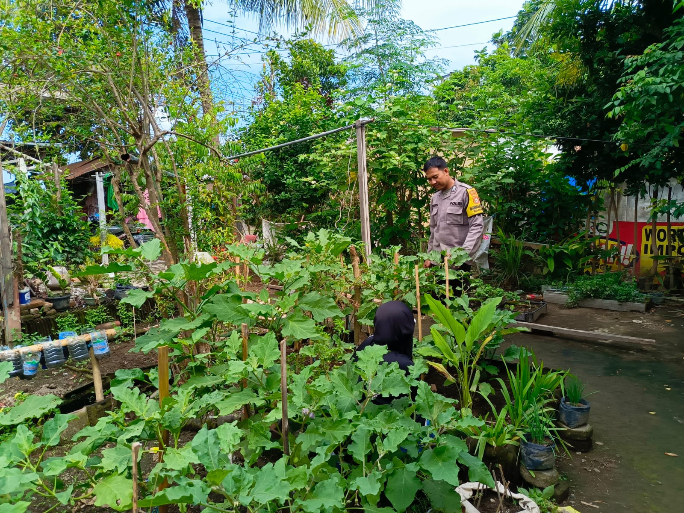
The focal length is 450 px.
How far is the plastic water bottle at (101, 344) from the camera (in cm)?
468.0
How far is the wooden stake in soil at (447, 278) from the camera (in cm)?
330.9
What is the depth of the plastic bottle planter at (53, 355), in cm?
453.9
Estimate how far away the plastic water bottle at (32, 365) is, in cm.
430.5
